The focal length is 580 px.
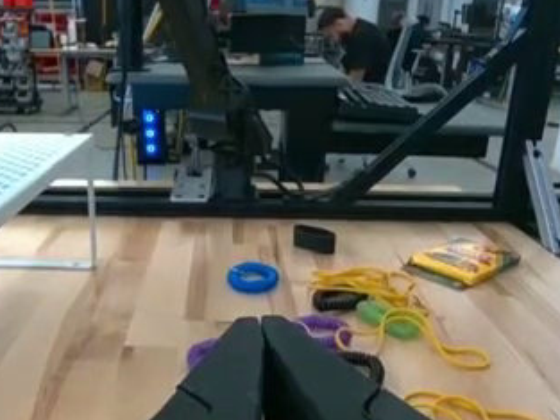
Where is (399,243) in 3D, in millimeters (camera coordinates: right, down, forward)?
(136, 40, 691)

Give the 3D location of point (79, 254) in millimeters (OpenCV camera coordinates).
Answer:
(-219, 49, 611)

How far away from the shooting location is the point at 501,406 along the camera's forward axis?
40.0 centimetres

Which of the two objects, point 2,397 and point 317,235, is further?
point 317,235

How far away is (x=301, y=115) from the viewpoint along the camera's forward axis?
1088mm

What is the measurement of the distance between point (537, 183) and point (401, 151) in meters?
0.164

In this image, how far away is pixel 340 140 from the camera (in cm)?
113.5

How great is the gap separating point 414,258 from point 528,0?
33.8 cm

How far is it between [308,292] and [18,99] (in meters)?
3.659

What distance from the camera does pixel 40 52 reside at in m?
3.622

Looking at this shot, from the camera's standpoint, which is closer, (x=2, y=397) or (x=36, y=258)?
(x=2, y=397)

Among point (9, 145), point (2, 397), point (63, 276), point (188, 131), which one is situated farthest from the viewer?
point (188, 131)

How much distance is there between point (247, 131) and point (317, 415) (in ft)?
2.247

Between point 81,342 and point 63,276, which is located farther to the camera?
point 63,276

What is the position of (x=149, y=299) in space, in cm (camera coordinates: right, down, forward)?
(-12.1, 8.3, 52.3)

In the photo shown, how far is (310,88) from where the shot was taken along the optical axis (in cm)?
107.1

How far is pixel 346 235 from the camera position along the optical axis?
717mm

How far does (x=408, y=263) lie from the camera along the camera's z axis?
2.055 ft

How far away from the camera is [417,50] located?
3424 millimetres

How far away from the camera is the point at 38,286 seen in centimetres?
53.4

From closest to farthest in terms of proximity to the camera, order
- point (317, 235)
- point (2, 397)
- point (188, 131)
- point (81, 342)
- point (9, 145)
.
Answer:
1. point (2, 397)
2. point (81, 342)
3. point (9, 145)
4. point (317, 235)
5. point (188, 131)

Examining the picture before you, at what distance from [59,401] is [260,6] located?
44.48 inches

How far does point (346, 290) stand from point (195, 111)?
12.16 inches
